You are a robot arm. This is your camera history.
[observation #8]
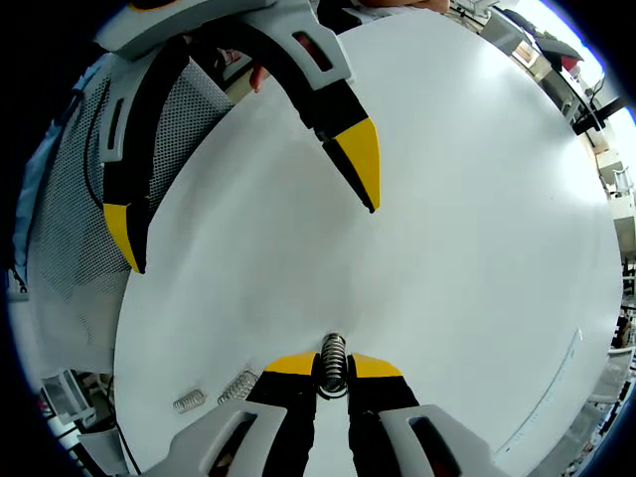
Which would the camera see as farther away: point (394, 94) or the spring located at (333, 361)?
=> point (394, 94)
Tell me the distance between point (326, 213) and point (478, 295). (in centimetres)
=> 14.8
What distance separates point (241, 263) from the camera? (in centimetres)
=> 15.3
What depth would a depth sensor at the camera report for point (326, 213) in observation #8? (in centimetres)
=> 15.3
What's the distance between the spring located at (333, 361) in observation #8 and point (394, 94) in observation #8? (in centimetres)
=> 22.9
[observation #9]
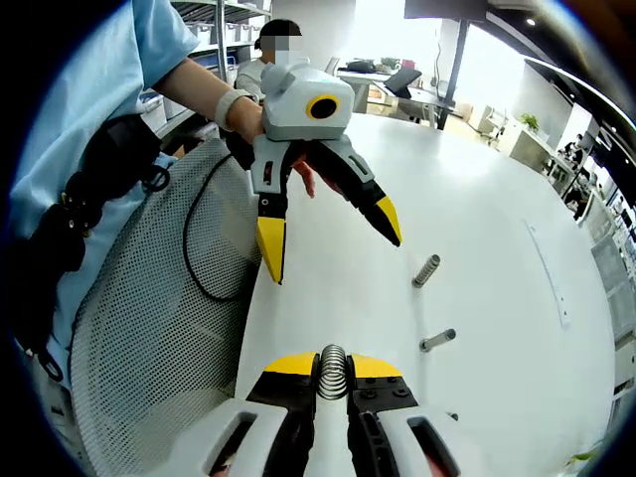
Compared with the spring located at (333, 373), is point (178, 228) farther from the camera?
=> yes
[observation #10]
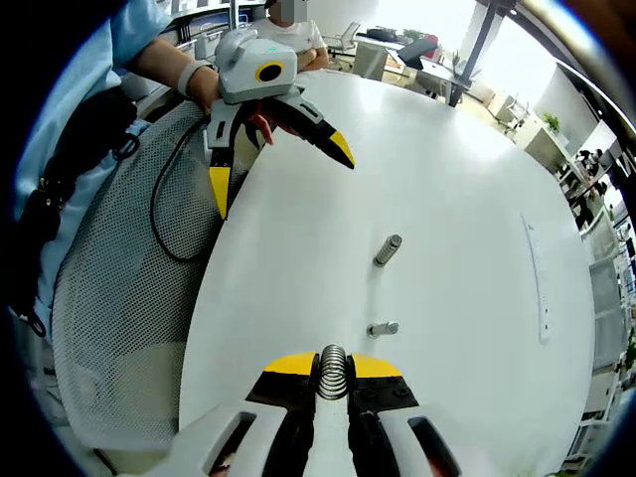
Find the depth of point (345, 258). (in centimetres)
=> 24.9
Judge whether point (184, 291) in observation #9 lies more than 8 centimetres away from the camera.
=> yes
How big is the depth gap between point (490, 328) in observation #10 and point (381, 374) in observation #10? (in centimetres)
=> 14.4
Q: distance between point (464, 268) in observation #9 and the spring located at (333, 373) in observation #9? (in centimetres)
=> 27.5
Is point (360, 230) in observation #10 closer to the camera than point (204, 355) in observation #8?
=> no
